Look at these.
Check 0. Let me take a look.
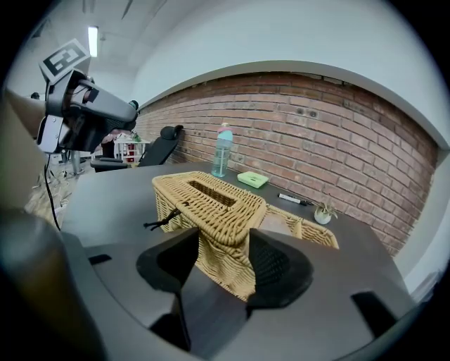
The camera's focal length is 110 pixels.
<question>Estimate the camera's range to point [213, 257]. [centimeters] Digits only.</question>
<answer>10.7</answer>
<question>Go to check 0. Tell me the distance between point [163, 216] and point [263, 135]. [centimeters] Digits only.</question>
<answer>63.1</answer>
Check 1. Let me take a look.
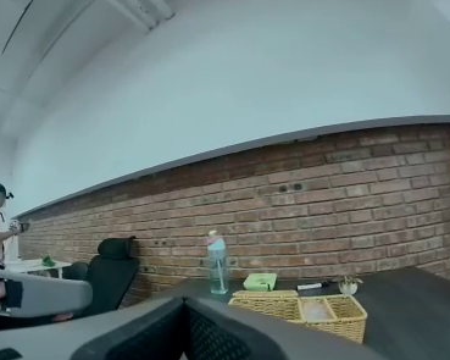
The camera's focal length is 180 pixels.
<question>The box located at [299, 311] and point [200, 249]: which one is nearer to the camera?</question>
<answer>box located at [299, 311]</answer>
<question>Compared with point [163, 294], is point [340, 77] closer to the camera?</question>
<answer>no</answer>
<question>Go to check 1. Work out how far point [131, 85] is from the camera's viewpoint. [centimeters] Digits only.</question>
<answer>126.2</answer>
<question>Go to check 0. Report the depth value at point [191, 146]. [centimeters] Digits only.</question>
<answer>97.6</answer>
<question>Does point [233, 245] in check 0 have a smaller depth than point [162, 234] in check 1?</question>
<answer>yes</answer>
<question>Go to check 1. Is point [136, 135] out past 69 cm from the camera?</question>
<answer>yes</answer>
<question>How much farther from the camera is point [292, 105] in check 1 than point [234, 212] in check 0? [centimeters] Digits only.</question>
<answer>72.2</answer>
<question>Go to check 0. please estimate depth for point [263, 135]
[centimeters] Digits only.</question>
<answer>58.8</answer>
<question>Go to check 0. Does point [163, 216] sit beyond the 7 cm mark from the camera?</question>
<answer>yes</answer>
